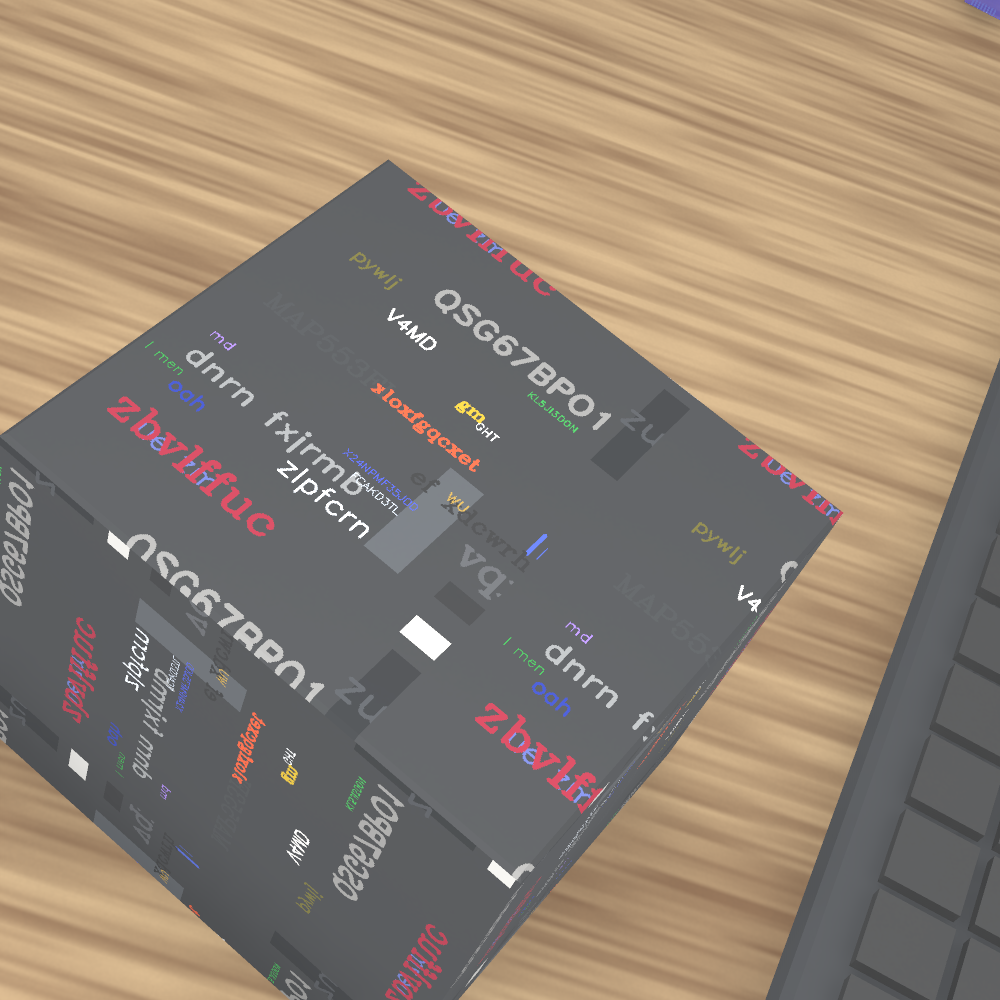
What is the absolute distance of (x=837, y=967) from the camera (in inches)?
13.42

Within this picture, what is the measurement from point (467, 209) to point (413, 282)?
0.142 m

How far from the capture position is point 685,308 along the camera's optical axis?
44.6cm

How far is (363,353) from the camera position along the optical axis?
29.6cm

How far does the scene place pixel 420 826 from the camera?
0.853 feet

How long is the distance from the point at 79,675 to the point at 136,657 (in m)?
0.021

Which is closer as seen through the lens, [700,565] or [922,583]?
[700,565]

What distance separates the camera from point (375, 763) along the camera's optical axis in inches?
10.14

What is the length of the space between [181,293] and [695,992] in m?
0.183

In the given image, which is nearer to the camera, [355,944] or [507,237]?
[355,944]

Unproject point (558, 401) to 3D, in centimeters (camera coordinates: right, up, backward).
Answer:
(0.9, 1.6, -30.1)

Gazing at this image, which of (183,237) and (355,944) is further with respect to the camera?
(183,237)

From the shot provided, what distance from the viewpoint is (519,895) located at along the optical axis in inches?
10.61

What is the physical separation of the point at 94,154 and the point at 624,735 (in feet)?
0.725

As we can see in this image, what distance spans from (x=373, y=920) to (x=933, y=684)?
0.148 meters

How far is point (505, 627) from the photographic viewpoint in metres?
0.274

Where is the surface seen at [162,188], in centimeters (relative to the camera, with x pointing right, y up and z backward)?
(-7.6, 7.0, -42.4)

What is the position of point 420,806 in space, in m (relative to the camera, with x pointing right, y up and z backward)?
(-0.011, -0.042, -0.257)

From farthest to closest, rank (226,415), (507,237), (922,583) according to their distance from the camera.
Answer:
(507,237) > (922,583) > (226,415)

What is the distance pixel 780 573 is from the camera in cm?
29.3

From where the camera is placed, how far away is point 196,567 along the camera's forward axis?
26.6cm

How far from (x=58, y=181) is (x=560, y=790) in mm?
219

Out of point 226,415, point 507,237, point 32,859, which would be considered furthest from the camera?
point 507,237
